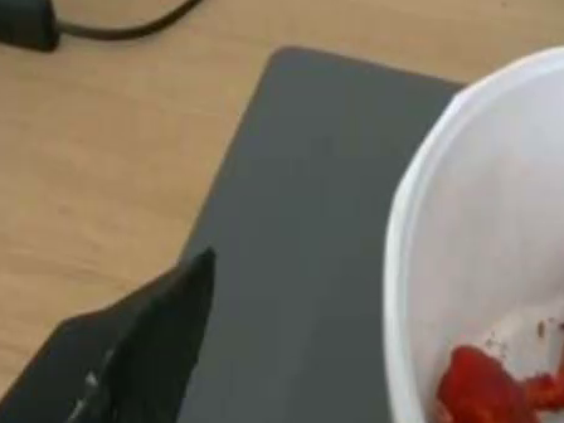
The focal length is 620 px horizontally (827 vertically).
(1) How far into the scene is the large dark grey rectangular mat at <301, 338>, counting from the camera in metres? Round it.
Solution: Roughly 0.27 m.
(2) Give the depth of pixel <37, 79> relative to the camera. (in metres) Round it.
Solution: Roughly 0.39 m.
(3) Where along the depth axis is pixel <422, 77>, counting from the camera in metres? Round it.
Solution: Roughly 0.39 m.
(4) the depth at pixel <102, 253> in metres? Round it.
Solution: Roughly 0.30 m.
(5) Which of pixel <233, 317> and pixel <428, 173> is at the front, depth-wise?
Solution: Pixel <428, 173>.
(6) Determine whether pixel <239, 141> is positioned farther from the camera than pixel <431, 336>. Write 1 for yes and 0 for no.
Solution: 1
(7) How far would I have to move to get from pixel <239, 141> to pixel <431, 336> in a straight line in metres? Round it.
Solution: Roughly 0.17 m.
